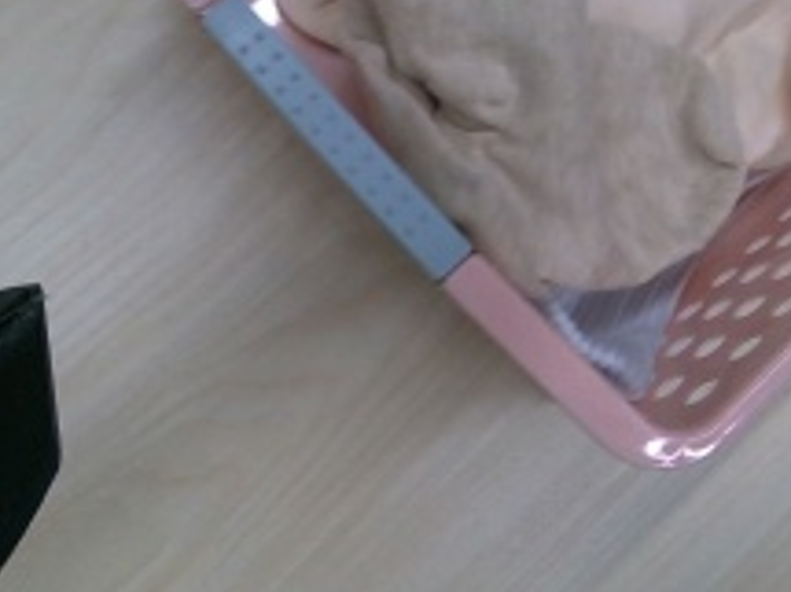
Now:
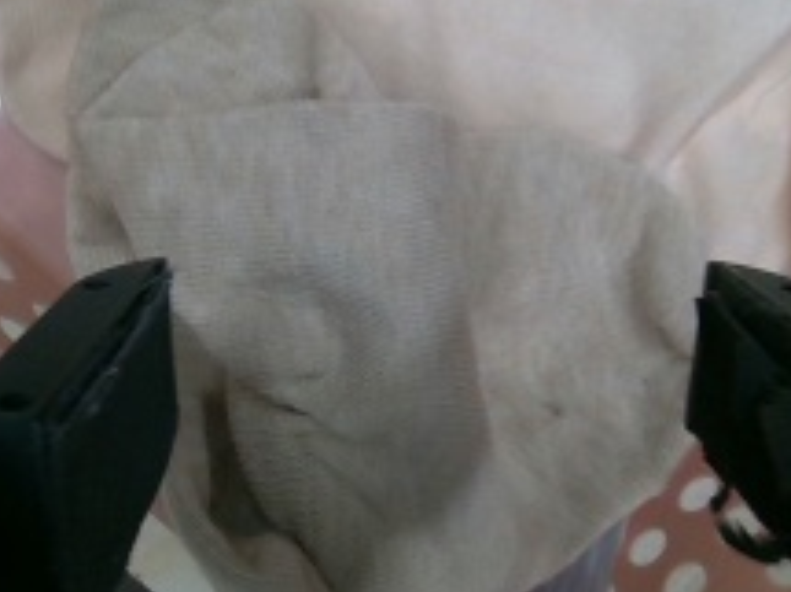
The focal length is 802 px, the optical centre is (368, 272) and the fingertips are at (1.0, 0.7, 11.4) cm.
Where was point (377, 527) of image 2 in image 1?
[532, 204]
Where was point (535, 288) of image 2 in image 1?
[620, 116]
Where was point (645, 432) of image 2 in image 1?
[690, 217]
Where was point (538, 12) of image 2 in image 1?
out of view
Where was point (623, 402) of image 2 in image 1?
[675, 199]
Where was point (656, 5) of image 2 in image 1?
out of view
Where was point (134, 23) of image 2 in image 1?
out of view
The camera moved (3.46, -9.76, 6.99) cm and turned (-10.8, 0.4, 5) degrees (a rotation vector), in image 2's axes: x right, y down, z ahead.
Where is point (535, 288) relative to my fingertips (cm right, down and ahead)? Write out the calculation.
In image 1: (620, 116)
Lens distortion: small
Without the rotation = (620, 116) rotated by (10.8, -0.4, -5) degrees = (607, -71)
Shift in y = -71 - 288 = -359 px
Pixels from centre = -71 - 272 = -343 px
Depth = (focal length * move down - pixels from centre * move ahead) / shift = (802 * (-9.76) - (-343) * 6.99) / (-359) = (-7827.52 - (-2397.57)) / (-359) = -5429.95 / (-359) = 15.1 cm
Right of the camera = (x - centre x) * depth / focal length = (535 - 368) * 15.1 / 802 = 3.1 cm
Down from the camera = (y - centre y) * depth / focal length = (288 - 272) * 15.1 / 802 = 0.3 cm
Offset = (right, down, depth) - fingertips = (3.1, 0.3, 15.1) - (1.0, 0.7, 11.4) = (2.1, -0.4, 3.7) cm
Would closing now pinch that exact spot? no
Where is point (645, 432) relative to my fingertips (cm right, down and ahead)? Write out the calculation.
In image 1: (690, 217)
Lens distortion: small
Without the rotation = (690, 217) rotated by (10.8, -0.4, -5) degrees = (682, 33)
Shift in y = 33 - 432 = -399 px
Pixels from centre = 33 - 272 = -239 px
Depth = (focal length * move down - pixels from centre * move ahead) / shift = (802 * (-9.76) - (-239) * 6.99) / (-399) = (-7827.52 - (-1670.61)) / (-399) = -6156.91 / (-399) = 15.4 cm
Right of the camera = (x - centre x) * depth / focal length = (645 - 368) * 15.4 / 802 = 5.3 cm
Down from the camera = (y - centre y) * depth / focal length = (432 - 272) * 15.4 / 802 = 3.1 cm
Offset = (right, down, depth) - fingertips = (5.3, 3.1, 15.4) - (1.0, 0.7, 11.4) = (4.3, 2.4, 4.0) cm
Would closing now pinch that exact spot? no
